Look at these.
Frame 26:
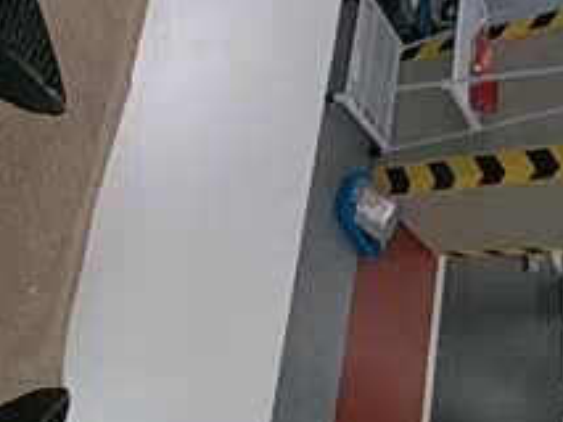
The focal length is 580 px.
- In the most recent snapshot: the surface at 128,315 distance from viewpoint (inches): 14
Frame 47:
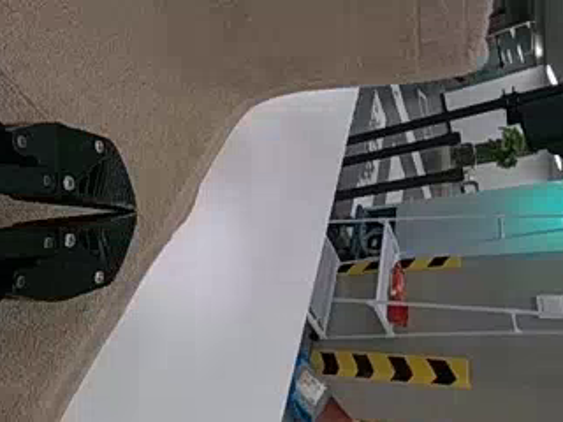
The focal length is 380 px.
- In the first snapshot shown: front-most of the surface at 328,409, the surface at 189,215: surface at 189,215
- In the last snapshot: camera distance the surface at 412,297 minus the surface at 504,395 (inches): 15
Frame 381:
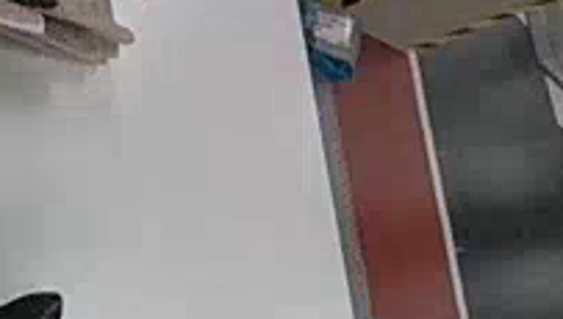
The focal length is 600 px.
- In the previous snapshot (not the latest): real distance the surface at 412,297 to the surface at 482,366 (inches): 19
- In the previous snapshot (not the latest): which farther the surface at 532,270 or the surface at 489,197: surface at 489,197
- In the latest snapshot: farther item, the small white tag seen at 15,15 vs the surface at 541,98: surface at 541,98
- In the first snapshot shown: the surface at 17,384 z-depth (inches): 11
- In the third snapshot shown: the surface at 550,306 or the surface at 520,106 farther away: surface at 520,106
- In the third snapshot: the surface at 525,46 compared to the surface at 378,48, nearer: surface at 378,48
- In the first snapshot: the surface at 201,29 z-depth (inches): 18
